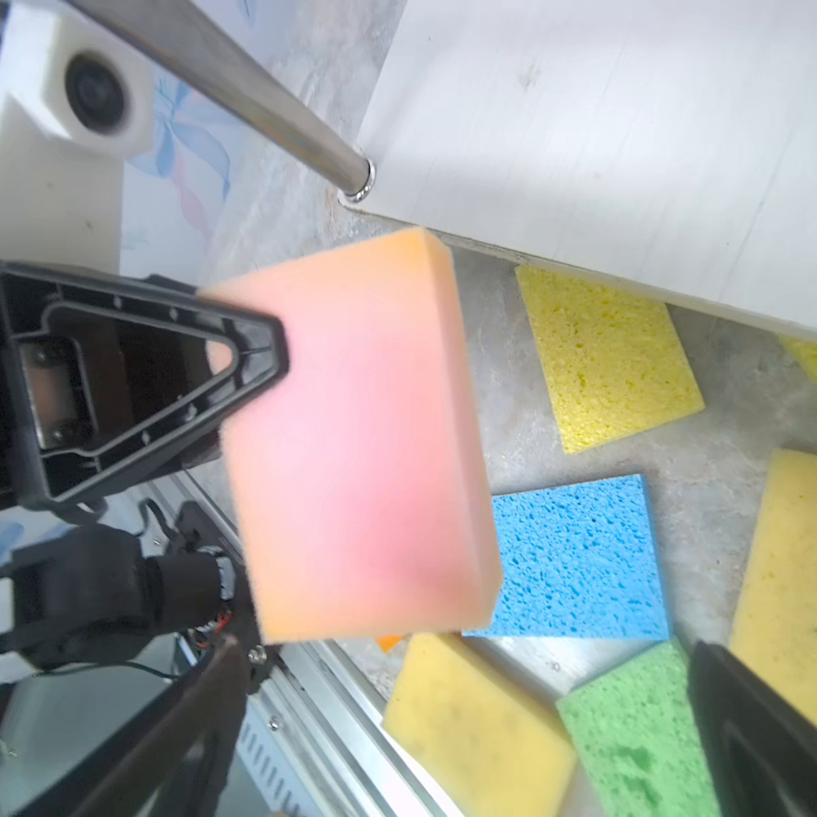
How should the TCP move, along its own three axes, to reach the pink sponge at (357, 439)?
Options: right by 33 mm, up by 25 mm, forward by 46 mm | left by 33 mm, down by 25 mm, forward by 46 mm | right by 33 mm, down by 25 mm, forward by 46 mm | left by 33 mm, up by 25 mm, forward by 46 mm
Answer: left by 33 mm, up by 25 mm, forward by 46 mm
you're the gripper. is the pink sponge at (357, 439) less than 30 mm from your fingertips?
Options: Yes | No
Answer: No
